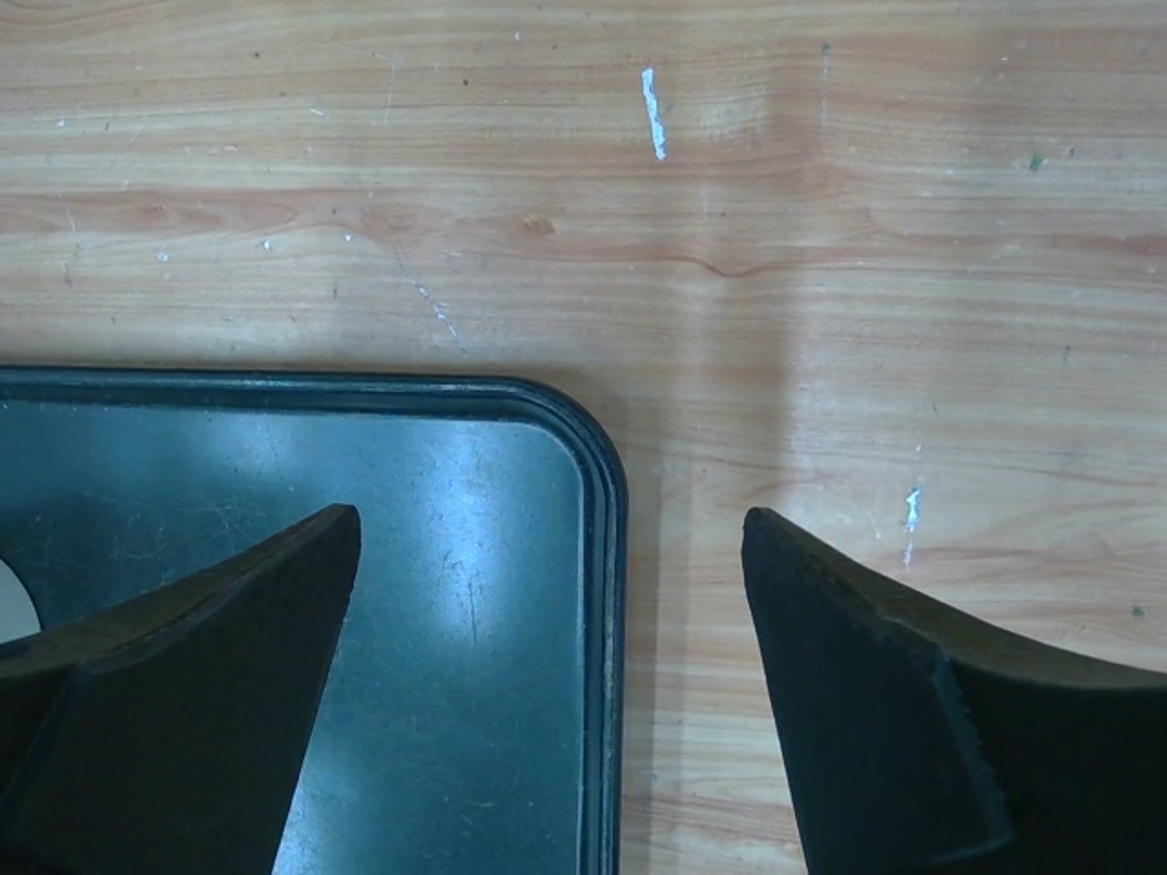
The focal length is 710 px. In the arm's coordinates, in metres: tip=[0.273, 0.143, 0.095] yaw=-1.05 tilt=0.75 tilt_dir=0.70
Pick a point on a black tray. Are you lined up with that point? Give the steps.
Black tray: at (464, 755)
Where the gripper would land if it went straight down: (589, 474)
Gap right in the image ≈ -0.047 m
Gap up in the image ≈ -0.108 m
Image right, in the arm's axes = (cos(yaw), sin(yaw)) = (cos(-1.05), sin(-1.05)) = (0.498, -0.867)
Image up, in the arm's axes = (-sin(yaw), cos(yaw)) = (0.867, 0.498)
Move = gap right × image right + gap up × image up = -0.047 × (0.498, -0.867) + (-0.108) × (0.867, 0.498) = (-0.117, -0.013) m
Goal = tip + move = (0.273, 0.143) + (-0.117, -0.013) = (0.156, 0.130) m
Length of the move = √((-0.117)² + (-0.013)²) = 0.118 m
Lined up (within 0.02 m)? 0.118 ≥ 0.02, so no
